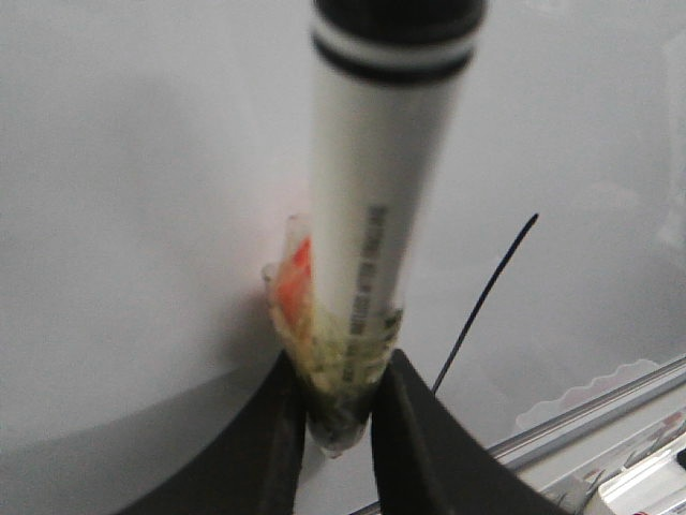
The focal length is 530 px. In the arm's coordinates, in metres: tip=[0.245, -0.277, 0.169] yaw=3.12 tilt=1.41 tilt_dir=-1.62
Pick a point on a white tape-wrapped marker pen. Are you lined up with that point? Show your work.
White tape-wrapped marker pen: at (393, 56)
Where the gripper would land if lowered straight down: (329, 430)
Offset right in the image ≈ -0.003 m
Offset up in the image ≈ 0.020 m
Image right, in the arm's axes = (cos(yaw), sin(yaw)) = (cos(3.12), sin(3.12)) = (-1.000, 0.022)
Image up, in the arm's axes = (-sin(yaw), cos(yaw)) = (-0.022, -1.000)
Move = offset right × image right + offset up × image up = -0.003 × (-1.000, 0.022) + 0.020 × (-0.022, -1.000) = (0.003, -0.020) m
Goal = tip + move = (0.245, -0.277) + (0.003, -0.020) = (0.248, -0.297) m
Distance to move = √(0.003² + (-0.020)²) = 0.02022 m
Lined up (within 0.02 m)? 0.02022 ≥ 0.02, so no
